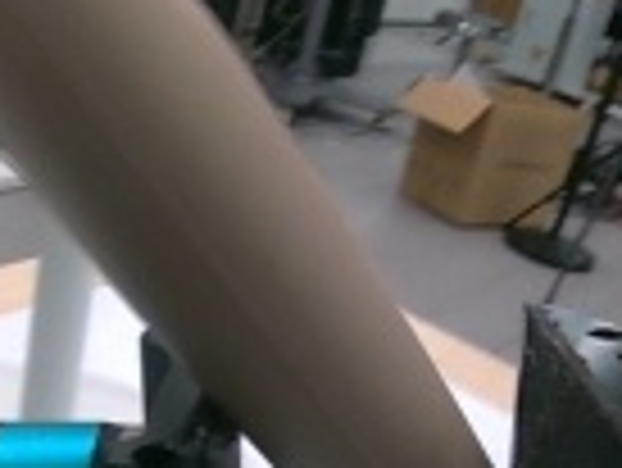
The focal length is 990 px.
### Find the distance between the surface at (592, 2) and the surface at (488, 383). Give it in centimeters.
337.7 cm.

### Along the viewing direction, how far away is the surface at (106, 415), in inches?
16.9 in.

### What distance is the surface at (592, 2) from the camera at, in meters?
3.728 m.

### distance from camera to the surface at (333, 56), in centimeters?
396.8 cm.

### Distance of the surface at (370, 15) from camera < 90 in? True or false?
False.

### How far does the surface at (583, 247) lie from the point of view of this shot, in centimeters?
294.5 cm.

